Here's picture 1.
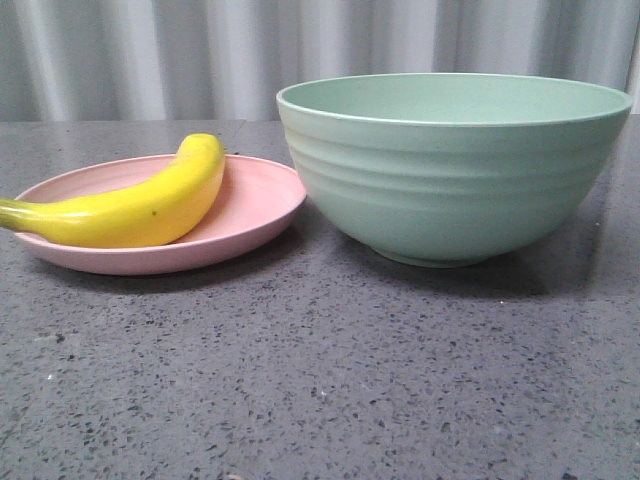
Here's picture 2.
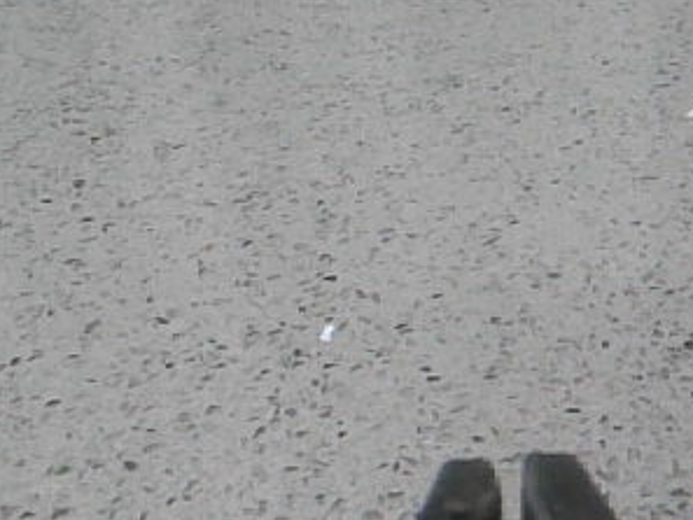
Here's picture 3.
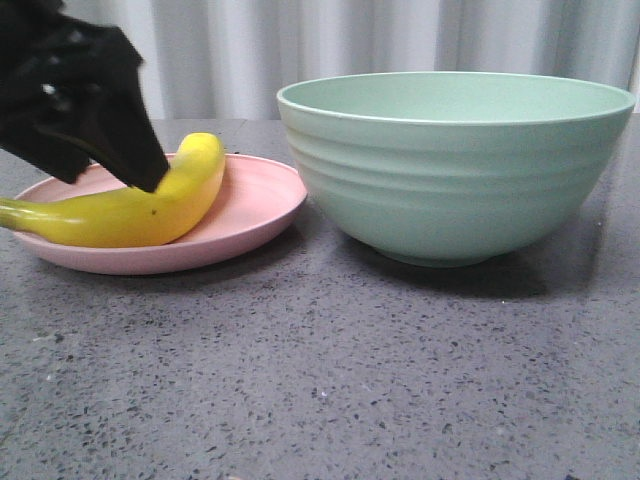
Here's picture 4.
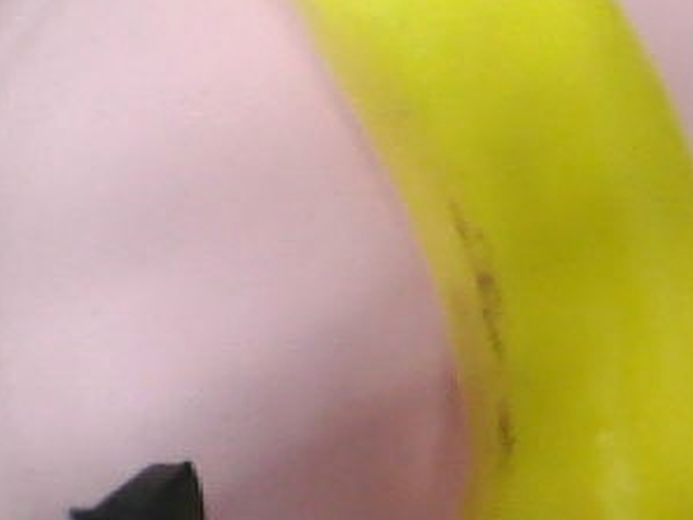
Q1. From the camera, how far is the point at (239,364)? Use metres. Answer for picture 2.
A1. 0.218

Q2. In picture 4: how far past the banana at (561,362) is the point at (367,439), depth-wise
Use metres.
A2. 0.043

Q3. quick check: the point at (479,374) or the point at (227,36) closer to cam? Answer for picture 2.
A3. point at (479,374)

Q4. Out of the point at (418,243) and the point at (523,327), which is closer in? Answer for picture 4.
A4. point at (523,327)

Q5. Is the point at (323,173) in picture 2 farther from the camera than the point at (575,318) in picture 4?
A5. Yes

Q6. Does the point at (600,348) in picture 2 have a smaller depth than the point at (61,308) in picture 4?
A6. No

